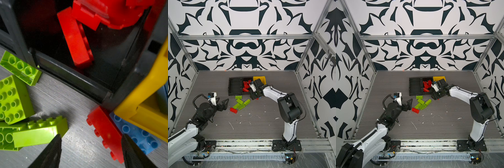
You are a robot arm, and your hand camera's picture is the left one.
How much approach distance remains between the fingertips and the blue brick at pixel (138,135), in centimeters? 1.5 cm along the approach axis.
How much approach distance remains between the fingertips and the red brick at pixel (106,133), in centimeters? 1.3 cm along the approach axis.
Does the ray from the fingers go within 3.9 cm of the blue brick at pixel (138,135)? no
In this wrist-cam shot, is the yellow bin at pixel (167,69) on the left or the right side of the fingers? Right, that's it.
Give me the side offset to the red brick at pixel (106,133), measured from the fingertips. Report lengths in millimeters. It's 17 mm right.
